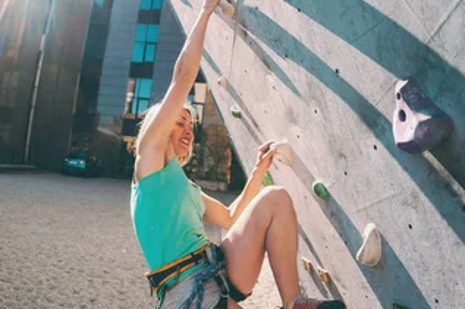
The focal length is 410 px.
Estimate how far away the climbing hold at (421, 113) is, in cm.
95.6
